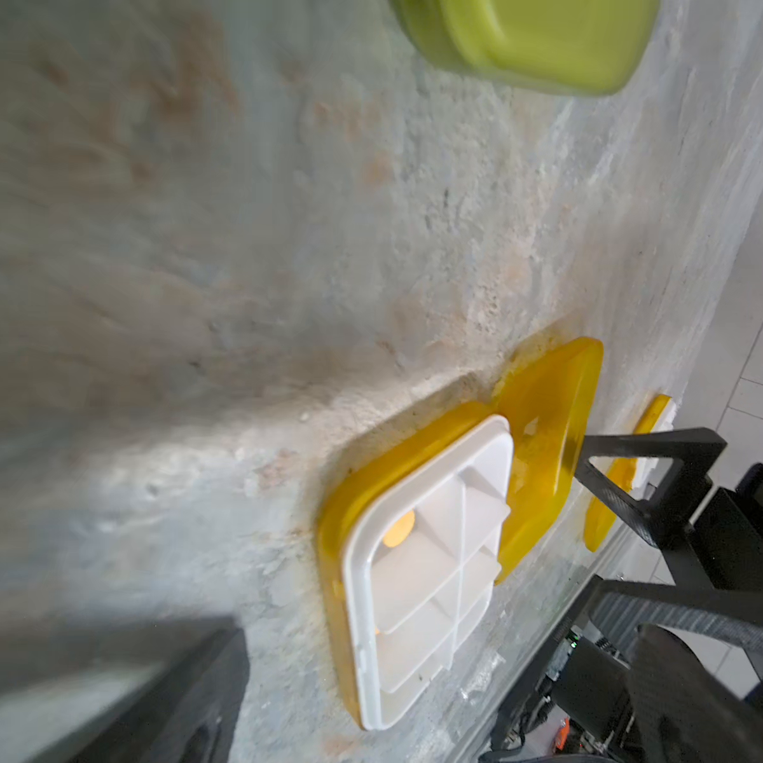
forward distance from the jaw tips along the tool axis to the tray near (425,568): 0.026 m
